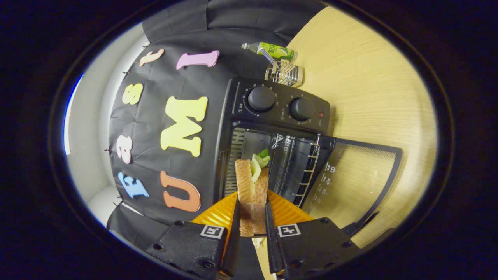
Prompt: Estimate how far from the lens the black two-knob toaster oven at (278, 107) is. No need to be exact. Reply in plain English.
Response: The black two-knob toaster oven at (278, 107) sits 15 centimeters from the camera.

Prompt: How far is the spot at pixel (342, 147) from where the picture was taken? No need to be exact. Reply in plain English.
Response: The spot at pixel (342, 147) is at a depth of 17 centimeters.

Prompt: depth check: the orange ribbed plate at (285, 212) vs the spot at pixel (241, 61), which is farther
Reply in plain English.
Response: Comparing the spot at pixel (241, 61) and the orange ribbed plate at (285, 212), the more distant object is the spot at pixel (241, 61).

